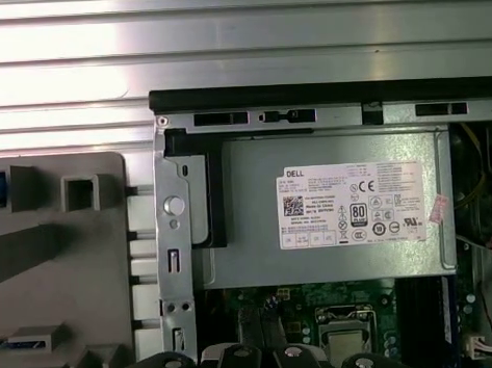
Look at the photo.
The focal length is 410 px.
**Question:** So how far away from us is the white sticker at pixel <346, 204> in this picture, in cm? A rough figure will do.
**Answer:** Depth: 21cm.

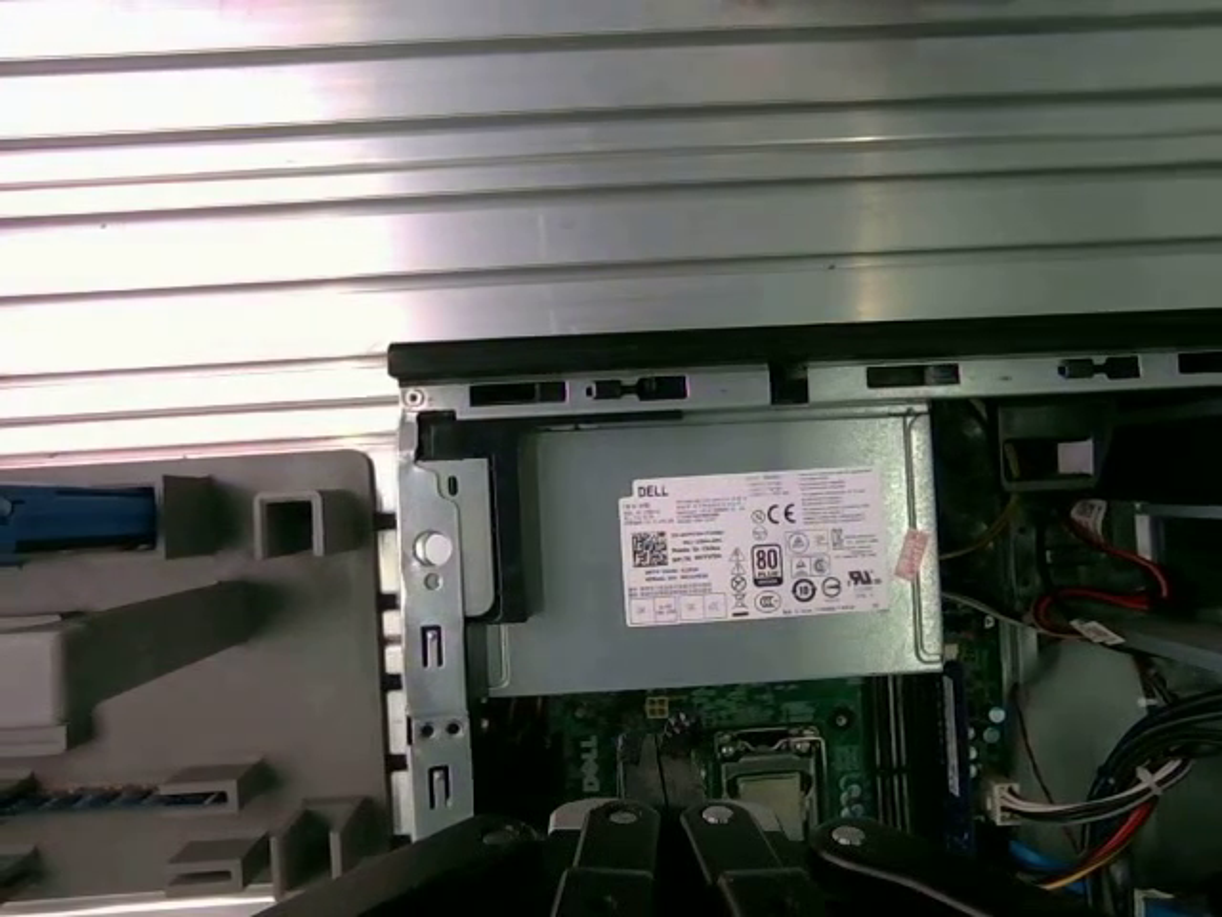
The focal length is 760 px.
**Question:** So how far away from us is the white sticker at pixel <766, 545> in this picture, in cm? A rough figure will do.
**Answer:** Depth: 22cm.

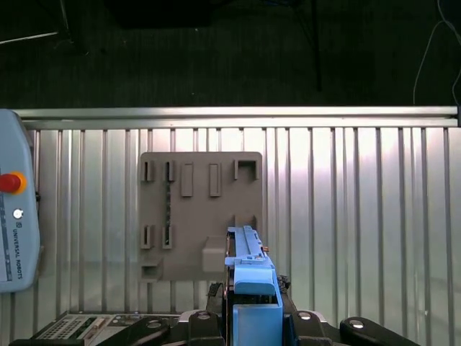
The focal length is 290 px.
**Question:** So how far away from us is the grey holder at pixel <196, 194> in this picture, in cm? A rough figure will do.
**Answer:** Depth: 48cm.

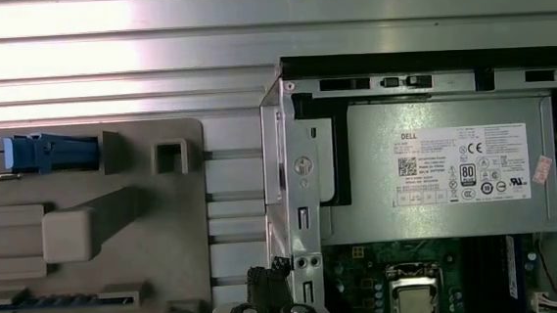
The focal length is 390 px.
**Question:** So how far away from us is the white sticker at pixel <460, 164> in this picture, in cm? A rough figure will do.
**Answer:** Depth: 21cm.

